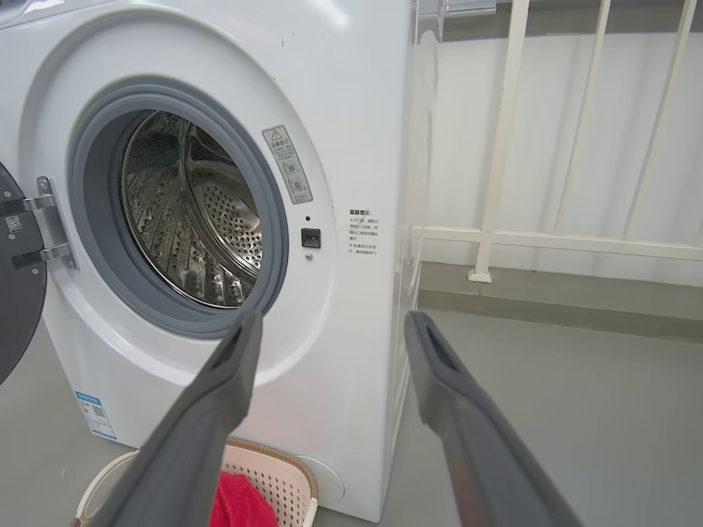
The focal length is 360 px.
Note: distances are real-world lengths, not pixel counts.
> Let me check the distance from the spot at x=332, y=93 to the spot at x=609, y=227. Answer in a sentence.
It comes to 1118 millimetres.
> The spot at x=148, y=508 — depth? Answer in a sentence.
It's roughly 48 millimetres from the lens.
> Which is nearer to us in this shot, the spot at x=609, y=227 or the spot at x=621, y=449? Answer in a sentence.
The spot at x=621, y=449 is nearer.
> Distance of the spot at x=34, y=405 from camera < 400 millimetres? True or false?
False
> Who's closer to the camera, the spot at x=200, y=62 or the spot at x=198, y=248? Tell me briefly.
The spot at x=200, y=62, I think.
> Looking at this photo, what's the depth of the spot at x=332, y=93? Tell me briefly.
Estimated at 316 millimetres.
